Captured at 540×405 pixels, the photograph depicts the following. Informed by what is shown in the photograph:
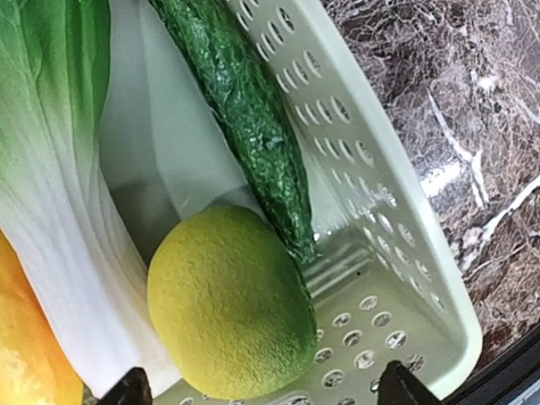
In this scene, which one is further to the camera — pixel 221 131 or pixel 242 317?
pixel 221 131

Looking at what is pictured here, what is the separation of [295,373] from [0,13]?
0.16m

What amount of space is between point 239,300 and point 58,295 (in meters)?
0.07

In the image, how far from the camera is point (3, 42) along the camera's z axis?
0.330 feet

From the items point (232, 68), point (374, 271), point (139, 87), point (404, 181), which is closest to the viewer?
point (404, 181)

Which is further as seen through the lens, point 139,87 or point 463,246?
point 463,246

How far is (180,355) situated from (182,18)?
12.2cm

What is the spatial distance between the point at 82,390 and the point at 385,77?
203mm

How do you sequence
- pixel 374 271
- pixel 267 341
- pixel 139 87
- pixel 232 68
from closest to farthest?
1. pixel 267 341
2. pixel 232 68
3. pixel 139 87
4. pixel 374 271

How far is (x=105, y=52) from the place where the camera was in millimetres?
142

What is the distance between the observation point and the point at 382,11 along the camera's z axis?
0.17 meters

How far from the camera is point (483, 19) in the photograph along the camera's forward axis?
0.572 feet

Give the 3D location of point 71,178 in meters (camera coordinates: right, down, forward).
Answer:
(-0.068, -0.008, 0.122)

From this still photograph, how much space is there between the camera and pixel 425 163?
0.613 feet

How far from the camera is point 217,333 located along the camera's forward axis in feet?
0.39

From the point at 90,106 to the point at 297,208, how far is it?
9.1 cm

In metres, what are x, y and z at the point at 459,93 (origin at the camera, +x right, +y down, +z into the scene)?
(0.099, -0.055, 0.181)

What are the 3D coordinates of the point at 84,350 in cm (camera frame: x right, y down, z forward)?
(-7.1, 5.9, 13.3)

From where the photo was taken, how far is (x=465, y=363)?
0.378 feet

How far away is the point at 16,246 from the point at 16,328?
3.5 cm

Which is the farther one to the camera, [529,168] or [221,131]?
[529,168]

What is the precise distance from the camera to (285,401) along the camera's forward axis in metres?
0.15

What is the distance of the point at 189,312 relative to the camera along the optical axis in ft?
0.40
